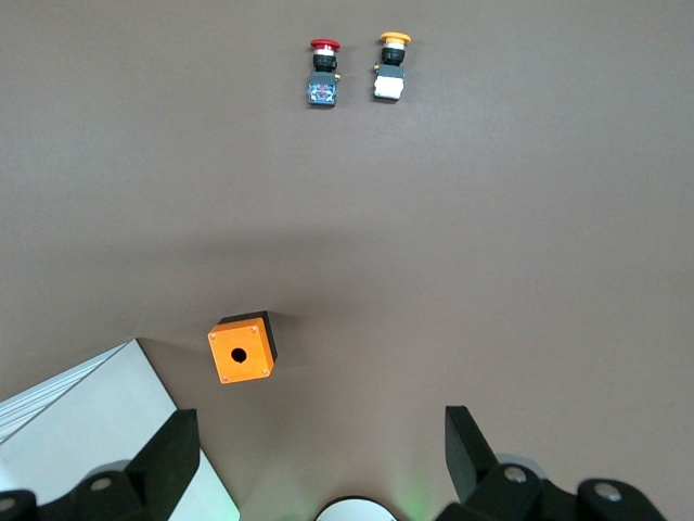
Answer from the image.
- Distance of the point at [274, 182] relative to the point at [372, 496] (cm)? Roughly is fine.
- about 54 centimetres
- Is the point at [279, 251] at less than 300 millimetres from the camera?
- no
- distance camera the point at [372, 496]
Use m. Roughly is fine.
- about 0.70 metres
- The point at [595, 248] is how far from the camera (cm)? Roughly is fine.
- about 60 centimetres
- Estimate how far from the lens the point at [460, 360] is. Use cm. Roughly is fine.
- about 64 centimetres
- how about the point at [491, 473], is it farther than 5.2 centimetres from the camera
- yes
